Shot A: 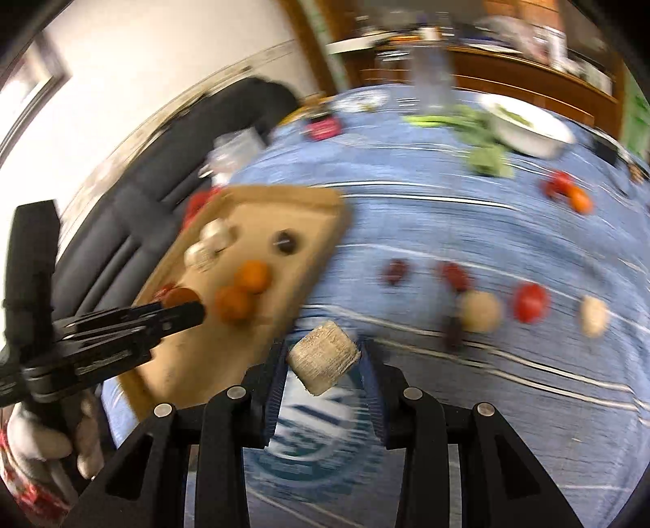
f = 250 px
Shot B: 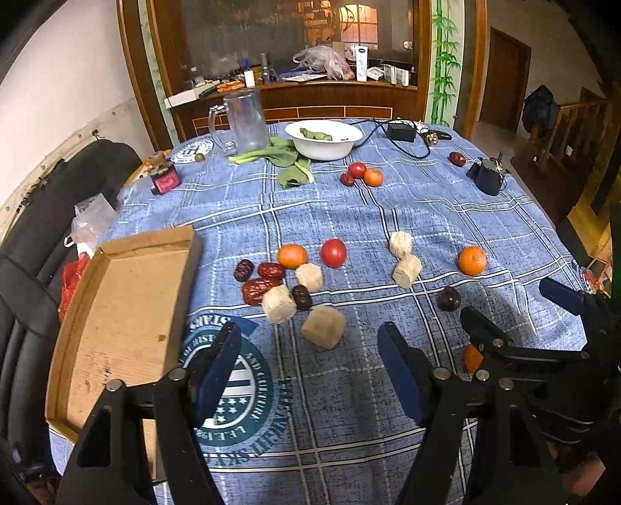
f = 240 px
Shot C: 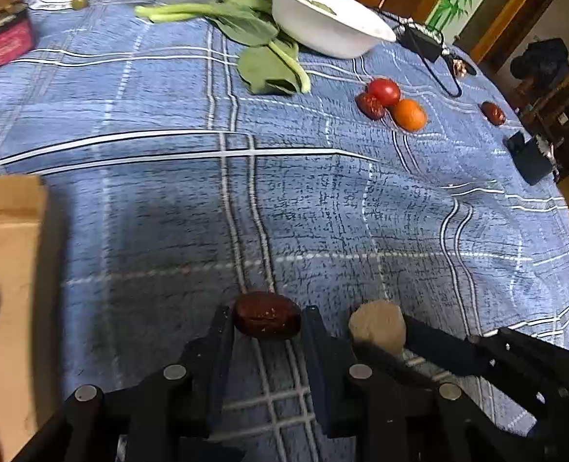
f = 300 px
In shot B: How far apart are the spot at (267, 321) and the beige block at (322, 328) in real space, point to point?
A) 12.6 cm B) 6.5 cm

B

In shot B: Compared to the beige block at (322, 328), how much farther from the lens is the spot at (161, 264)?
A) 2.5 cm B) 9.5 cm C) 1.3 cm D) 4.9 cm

B

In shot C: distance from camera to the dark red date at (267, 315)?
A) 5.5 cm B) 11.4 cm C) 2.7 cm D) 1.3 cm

B

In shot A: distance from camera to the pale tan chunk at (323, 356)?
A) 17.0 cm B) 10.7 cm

B

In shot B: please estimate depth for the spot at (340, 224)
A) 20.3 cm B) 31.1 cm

B

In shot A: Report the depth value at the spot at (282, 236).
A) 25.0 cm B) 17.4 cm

A

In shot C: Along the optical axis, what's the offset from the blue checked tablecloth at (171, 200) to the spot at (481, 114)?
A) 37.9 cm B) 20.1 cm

B

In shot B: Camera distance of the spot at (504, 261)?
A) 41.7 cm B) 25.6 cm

B

